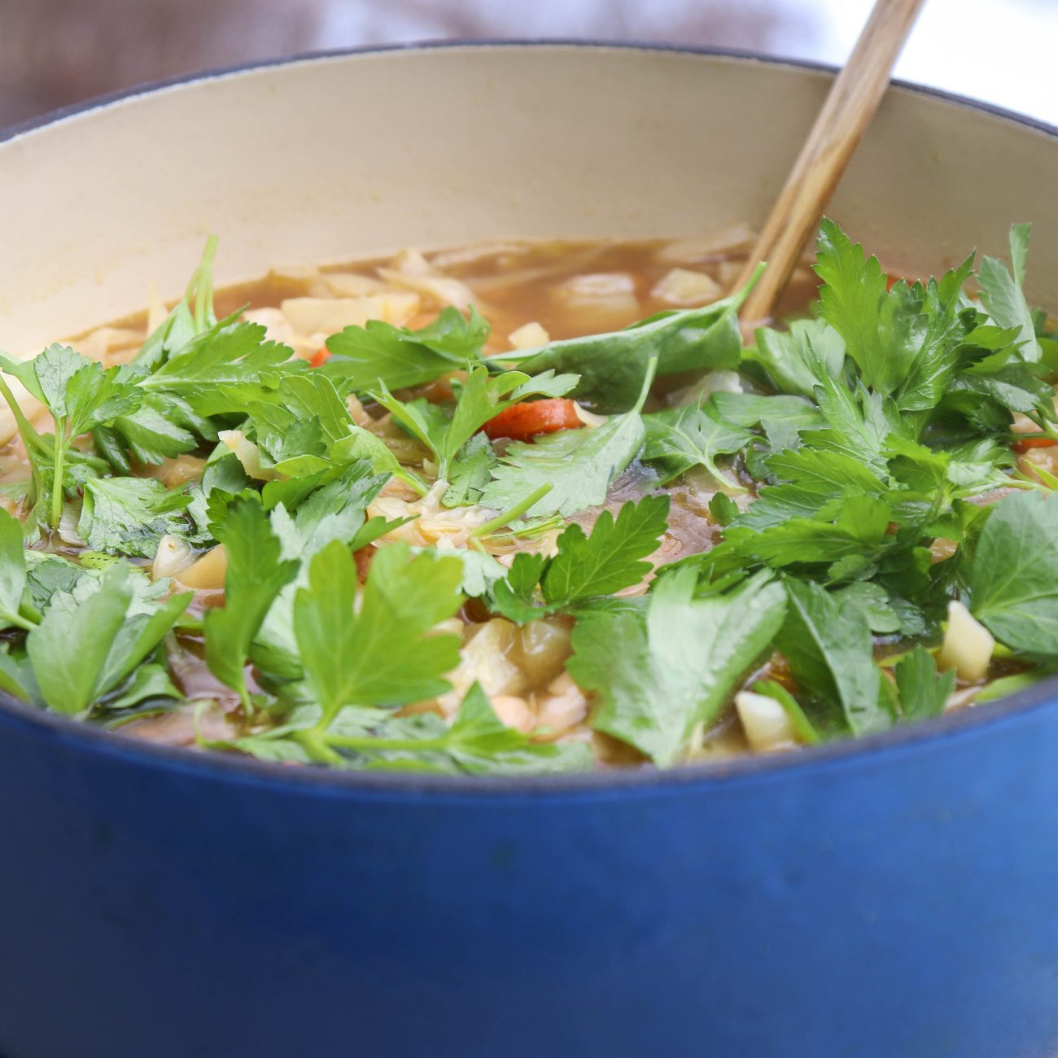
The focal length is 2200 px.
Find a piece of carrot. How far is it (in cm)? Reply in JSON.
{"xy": [533, 419], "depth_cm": 45.6}
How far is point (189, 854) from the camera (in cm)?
32.2
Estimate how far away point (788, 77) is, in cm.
55.2
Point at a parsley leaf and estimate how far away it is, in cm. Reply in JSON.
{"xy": [639, 347], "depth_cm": 47.1}
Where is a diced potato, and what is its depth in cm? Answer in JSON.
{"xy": [347, 311], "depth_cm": 52.8}
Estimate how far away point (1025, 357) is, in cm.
44.1
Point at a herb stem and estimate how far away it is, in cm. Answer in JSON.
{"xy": [382, 743], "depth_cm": 34.0}
